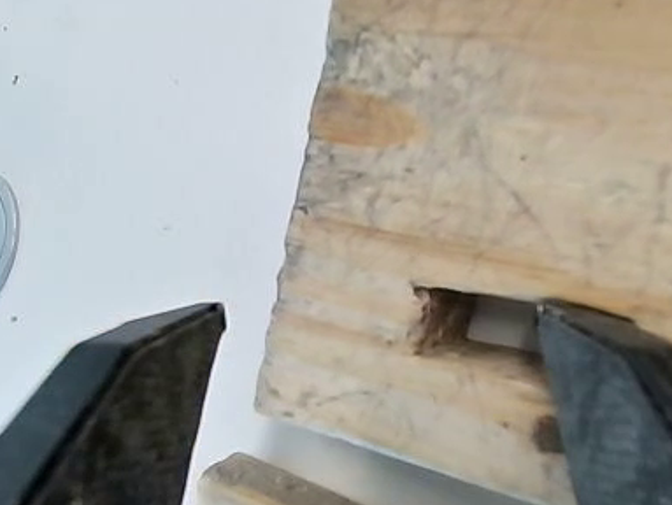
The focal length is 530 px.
Operator: Estimate the true distance between the spot at (604,128) and the spot at (158,440). Don't use digits.
Robot: Eighty-eight millimetres
Operator: How much distance separates the camera from the spot at (158,440)? Don't use digits.
Robot: Seventy-five millimetres
Operator: Between the spot at (351,64) and the spot at (192,383), which is nearer the lens?
Robot: The spot at (192,383)
Operator: What's the distance to the spot at (388,97) from the camera position? Don't use digits.
Robot: One hundred eleven millimetres
Operator: 160 millimetres — is the spot at (604,128) closer than that to the camera?
Robot: Yes
Operator: i need the depth for the spot at (113,260)
Don't use digits.
Robot: Two hundred millimetres
Operator: What is the distance between the spot at (113,260) and the spot at (50,400), measured point to point? Don't use digits.
Robot: One hundred forty-five millimetres
Operator: How far away from the viewer does the spot at (50,400) sit? Don't use digits.
Robot: Sixty-four millimetres
